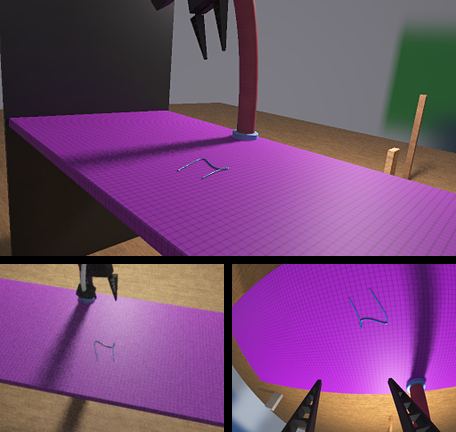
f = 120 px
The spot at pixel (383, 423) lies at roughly one hundred ninety-nine centimetres from the camera.
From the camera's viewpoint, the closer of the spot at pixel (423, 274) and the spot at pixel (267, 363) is the spot at pixel (423, 274).
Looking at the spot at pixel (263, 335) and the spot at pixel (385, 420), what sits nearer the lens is the spot at pixel (263, 335).
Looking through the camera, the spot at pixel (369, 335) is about thirty-eight centimetres away.
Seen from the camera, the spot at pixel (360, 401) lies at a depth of one hundred sixty-eight centimetres.
